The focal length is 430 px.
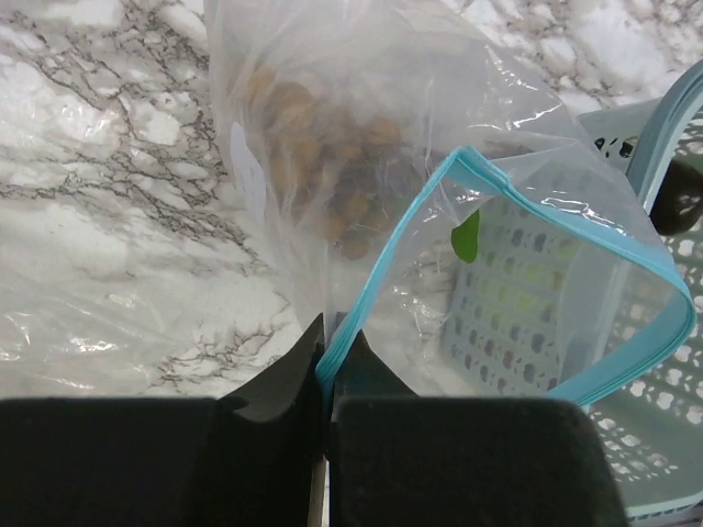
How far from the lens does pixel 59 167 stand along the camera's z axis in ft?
0.866

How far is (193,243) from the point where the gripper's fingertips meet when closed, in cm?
19.3

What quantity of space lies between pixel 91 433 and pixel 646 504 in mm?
366

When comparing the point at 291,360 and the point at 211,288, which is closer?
the point at 291,360

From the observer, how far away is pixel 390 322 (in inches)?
15.00

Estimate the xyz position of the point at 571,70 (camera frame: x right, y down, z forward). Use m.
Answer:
(0.203, -0.187, 0.401)

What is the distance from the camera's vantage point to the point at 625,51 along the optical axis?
42.1 cm

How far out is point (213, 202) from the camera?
30.4cm

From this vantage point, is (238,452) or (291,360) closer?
(238,452)

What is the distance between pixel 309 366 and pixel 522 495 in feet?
0.231

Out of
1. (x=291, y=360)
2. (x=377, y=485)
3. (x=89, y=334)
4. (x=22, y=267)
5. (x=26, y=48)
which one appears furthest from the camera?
(x=89, y=334)

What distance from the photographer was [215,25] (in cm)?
27.8

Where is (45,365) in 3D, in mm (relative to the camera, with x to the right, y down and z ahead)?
(-208, 64, 285)

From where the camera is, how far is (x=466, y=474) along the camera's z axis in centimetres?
3.0

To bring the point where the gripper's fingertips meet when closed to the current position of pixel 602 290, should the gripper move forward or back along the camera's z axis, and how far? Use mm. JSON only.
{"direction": "forward", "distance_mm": 96}

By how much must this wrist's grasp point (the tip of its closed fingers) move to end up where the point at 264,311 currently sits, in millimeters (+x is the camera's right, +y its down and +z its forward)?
(-64, 14, 187)

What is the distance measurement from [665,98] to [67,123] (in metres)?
0.341

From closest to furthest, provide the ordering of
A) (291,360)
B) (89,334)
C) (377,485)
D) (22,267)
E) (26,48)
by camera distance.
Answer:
1. (377,485)
2. (291,360)
3. (26,48)
4. (22,267)
5. (89,334)

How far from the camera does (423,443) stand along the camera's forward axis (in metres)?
0.031

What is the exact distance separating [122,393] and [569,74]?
46.9cm

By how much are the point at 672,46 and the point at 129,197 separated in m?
0.540

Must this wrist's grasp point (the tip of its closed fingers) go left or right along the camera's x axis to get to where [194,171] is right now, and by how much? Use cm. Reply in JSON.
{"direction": "left", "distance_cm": 10.3}

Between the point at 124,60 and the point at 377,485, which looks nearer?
the point at 377,485

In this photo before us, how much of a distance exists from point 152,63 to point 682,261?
462 millimetres

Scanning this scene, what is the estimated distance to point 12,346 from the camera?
0.275 m

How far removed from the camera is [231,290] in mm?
323

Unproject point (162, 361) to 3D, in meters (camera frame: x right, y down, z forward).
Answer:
(-0.142, 0.068, 0.314)
